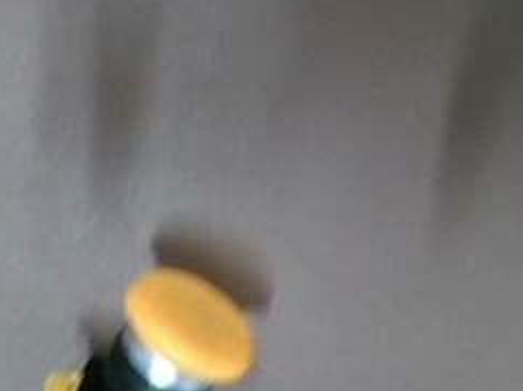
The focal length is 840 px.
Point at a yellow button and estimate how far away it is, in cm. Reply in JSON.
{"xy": [185, 320], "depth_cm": 21.7}
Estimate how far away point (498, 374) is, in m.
0.244
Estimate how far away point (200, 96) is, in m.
0.229
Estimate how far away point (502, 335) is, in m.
0.240
